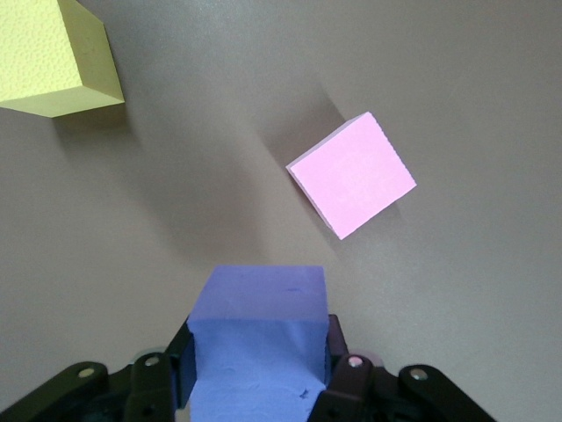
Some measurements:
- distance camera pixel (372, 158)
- approximately 22.3 centimeters
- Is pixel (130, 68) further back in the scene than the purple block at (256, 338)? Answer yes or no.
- yes
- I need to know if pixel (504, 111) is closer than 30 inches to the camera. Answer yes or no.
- yes
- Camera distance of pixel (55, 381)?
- approximately 10.2 centimeters
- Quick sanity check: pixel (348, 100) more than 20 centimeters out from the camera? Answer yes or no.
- yes
